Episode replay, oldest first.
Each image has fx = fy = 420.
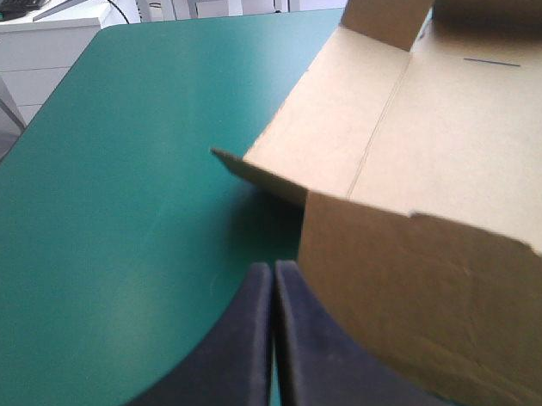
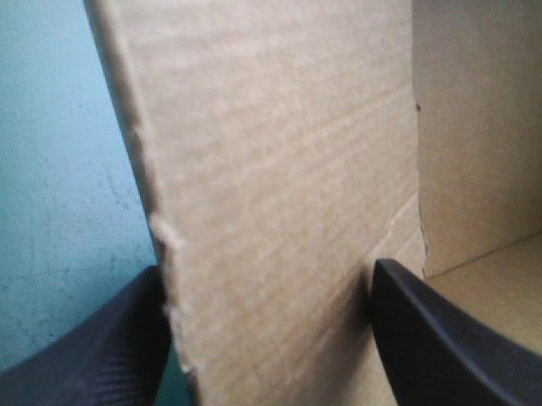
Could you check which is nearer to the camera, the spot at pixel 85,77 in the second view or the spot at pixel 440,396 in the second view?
the spot at pixel 440,396 in the second view
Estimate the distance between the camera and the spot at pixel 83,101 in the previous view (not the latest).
approximately 54.0 cm
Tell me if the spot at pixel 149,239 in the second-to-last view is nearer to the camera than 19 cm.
no
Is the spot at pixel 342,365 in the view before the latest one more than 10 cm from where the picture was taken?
no
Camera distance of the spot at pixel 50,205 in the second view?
approximately 33.7 cm
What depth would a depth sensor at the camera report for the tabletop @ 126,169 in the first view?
approximately 43.7 cm
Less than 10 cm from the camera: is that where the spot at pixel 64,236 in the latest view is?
no
